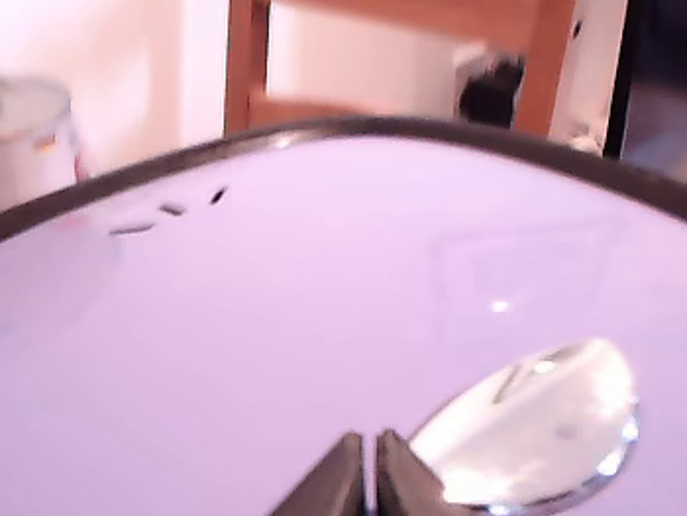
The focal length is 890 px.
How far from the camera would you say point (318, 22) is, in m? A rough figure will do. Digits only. 0.95
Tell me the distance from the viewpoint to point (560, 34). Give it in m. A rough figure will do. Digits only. 0.63
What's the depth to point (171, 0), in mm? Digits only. 806
